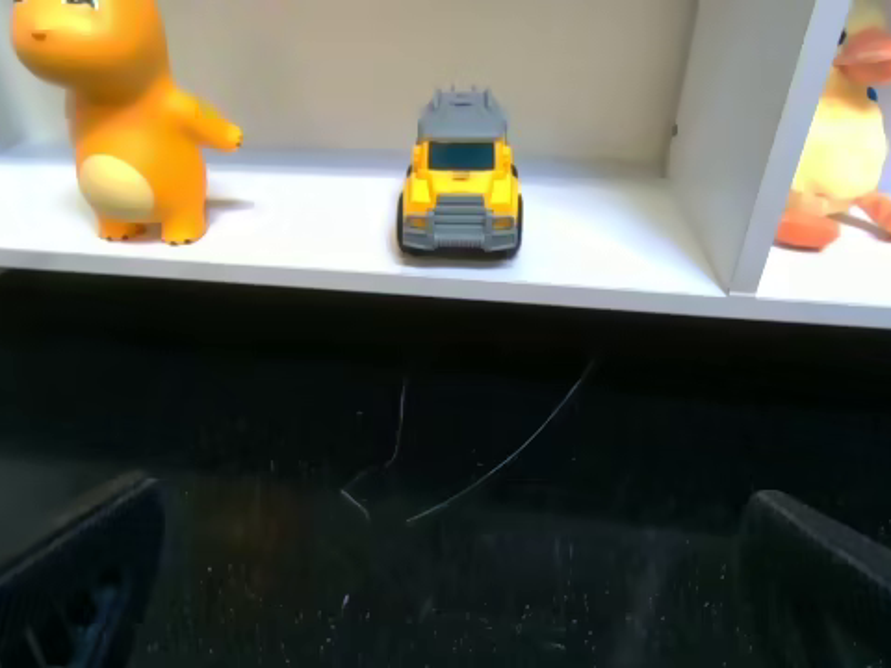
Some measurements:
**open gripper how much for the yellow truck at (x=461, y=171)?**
Approx. 5.2cm

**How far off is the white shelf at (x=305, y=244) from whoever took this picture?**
Approx. 32.9cm

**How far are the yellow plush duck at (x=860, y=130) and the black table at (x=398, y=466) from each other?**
Approx. 30.2cm

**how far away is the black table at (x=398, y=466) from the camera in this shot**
Approx. 31.4cm

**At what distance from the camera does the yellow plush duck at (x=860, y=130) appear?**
Approx. 31.6cm

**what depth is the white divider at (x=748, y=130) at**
Approx. 27.1cm

